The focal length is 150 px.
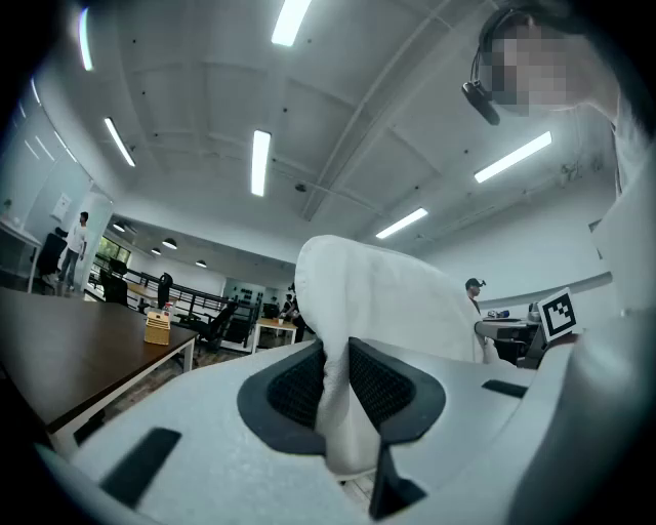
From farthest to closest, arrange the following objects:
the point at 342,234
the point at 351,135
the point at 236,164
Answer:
the point at 342,234, the point at 236,164, the point at 351,135

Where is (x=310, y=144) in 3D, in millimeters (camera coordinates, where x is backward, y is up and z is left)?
(-2248, 2032, 389)

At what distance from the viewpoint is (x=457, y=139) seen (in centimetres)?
150.6

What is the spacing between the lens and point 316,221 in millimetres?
4066

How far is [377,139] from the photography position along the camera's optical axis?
6.036 feet

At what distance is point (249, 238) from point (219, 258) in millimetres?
2436

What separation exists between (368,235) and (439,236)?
5.826ft

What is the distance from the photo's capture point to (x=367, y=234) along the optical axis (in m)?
4.006

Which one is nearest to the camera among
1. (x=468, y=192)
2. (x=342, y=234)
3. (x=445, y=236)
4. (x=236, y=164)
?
(x=468, y=192)

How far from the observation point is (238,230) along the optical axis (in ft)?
10.518

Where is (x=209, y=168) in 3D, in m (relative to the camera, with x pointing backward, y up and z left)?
(-2.763, 2.244, 2.913)

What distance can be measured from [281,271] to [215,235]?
8.867 feet

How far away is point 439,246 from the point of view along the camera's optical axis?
10.968 ft

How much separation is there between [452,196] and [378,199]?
1.486 m

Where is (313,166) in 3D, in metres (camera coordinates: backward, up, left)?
(-2.674, 1.850, 0.378)

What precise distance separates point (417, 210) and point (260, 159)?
2.478m

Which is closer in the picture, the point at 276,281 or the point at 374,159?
the point at 374,159

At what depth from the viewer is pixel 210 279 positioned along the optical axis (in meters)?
4.492

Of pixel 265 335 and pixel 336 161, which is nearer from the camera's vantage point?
pixel 336 161

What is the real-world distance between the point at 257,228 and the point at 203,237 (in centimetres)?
125.9

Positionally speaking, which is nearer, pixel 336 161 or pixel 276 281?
pixel 336 161

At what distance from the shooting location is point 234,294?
15.456 ft

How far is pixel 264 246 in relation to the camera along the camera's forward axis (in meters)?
3.383
